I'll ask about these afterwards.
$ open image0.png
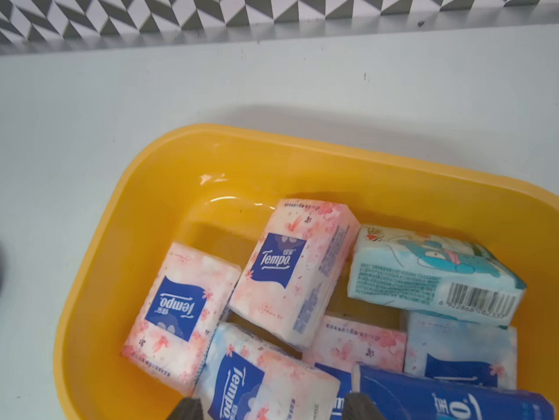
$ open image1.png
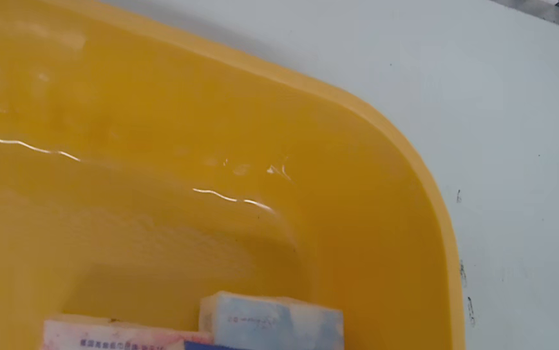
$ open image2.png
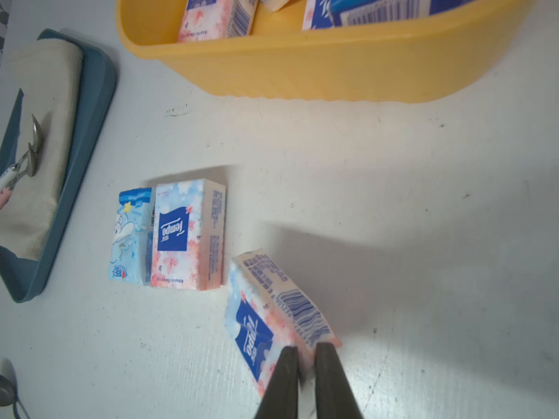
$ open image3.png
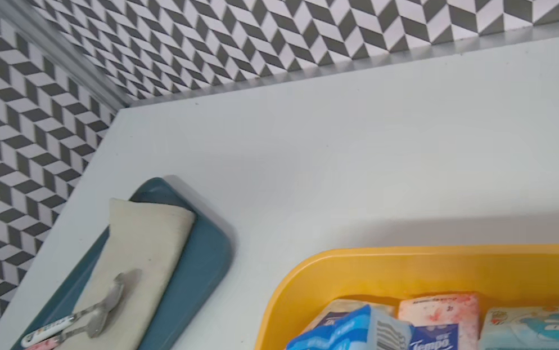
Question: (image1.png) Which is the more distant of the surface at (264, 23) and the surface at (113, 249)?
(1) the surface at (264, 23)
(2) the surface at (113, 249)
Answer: 1

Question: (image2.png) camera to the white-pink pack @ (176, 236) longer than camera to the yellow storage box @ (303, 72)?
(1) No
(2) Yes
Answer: 2

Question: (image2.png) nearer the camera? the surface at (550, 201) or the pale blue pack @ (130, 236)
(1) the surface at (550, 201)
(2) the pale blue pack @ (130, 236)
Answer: 1

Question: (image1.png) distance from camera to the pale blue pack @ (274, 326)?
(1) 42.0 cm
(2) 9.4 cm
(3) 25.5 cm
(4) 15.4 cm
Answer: 4

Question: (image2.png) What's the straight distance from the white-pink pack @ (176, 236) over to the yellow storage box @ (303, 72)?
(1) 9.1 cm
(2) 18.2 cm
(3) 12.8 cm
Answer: 3

